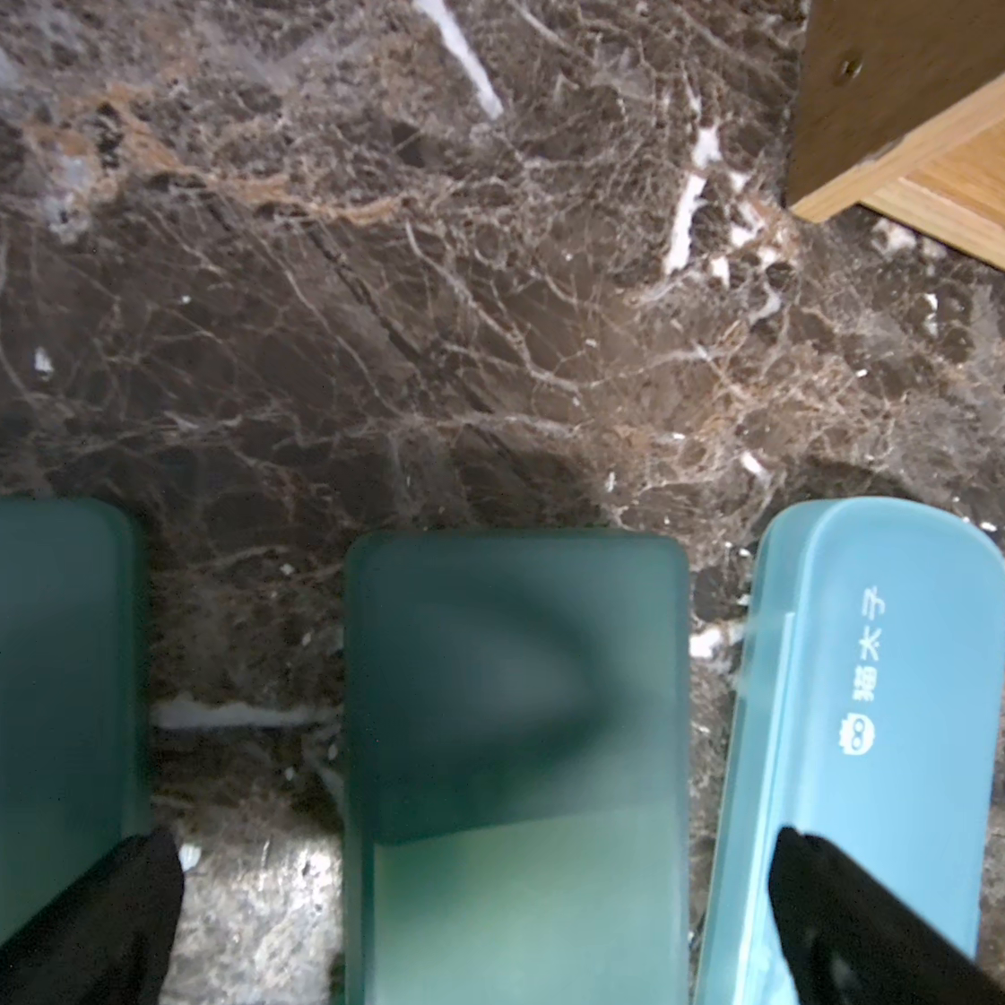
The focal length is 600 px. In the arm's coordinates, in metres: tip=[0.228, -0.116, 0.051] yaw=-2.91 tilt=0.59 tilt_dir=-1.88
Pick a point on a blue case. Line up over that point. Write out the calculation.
Blue case: at (862, 756)
Spot straight below the gripper: (457, 826)
Error right in the image ≈ 0.104 m
Error up in the image ≈ -0.001 m
Image right, in the arm's axes = (cos(yaw), sin(yaw)) = (cos(-2.91), sin(-2.91)) = (-0.973, -0.230)
Image up, in the arm's axes = (-sin(yaw), cos(yaw)) = (0.230, -0.973)
Move = error right · image right + error up · image up = 0.104 · (-0.973, -0.230) + (-0.001) · (0.230, -0.973) = (-0.101, -0.023) m
Target = tip + move = (0.228, -0.116) + (-0.101, -0.023) = (0.127, -0.139) m
Length of the move = √((-0.101)² + (-0.023)²) = 0.104 m
Lined up already (within 0.02 m)? 0.104 ≥ 0.02, so no
